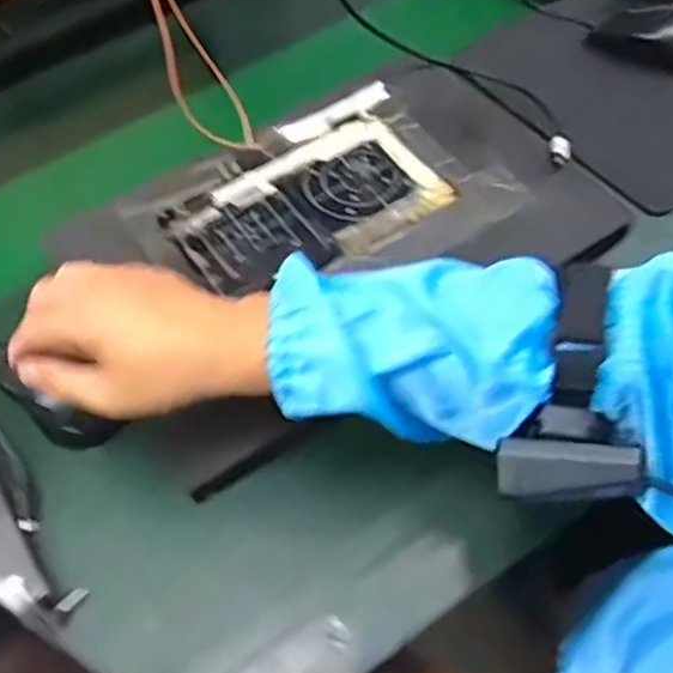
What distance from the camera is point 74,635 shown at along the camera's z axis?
43.0 cm

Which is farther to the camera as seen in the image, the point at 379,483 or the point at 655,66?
the point at 655,66

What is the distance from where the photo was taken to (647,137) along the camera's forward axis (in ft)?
2.405

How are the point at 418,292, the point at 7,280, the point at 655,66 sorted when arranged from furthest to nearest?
the point at 7,280 → the point at 655,66 → the point at 418,292

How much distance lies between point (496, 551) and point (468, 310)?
0.141m

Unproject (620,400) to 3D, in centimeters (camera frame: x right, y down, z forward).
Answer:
(14.0, 3.2, 38.1)

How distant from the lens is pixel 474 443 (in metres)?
0.423

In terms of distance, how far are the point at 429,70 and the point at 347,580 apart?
0.438 m

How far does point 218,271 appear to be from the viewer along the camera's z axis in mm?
553

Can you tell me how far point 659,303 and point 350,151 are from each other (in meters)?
0.316

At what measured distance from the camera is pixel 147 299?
1.410ft

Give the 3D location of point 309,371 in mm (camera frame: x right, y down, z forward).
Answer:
(-15, 19, 393)

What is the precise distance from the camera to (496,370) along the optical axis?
38.1cm

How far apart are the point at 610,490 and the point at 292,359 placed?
0.172 m

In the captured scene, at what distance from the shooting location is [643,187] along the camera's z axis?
761mm

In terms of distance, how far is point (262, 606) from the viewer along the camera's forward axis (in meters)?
0.444

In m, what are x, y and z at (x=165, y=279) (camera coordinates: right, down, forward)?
(-0.105, -0.035, 0.441)

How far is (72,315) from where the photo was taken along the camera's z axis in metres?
0.414

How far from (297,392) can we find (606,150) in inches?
19.95

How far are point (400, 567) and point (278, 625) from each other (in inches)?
3.18

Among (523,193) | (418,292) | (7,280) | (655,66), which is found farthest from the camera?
(7,280)

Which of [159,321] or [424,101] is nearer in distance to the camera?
[159,321]

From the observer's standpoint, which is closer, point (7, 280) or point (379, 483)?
point (379, 483)
